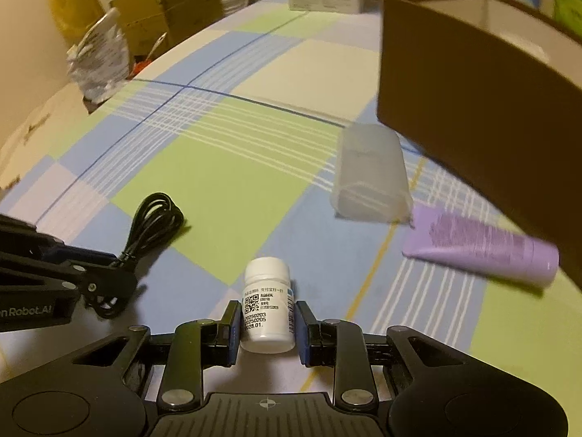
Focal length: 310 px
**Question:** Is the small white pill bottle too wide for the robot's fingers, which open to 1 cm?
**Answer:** yes

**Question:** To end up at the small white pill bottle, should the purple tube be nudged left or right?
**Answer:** left

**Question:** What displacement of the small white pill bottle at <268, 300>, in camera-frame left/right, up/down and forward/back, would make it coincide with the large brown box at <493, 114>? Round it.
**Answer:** 15 cm to the right / 11 cm up / 1 cm forward

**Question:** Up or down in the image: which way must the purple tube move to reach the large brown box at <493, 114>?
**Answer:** up

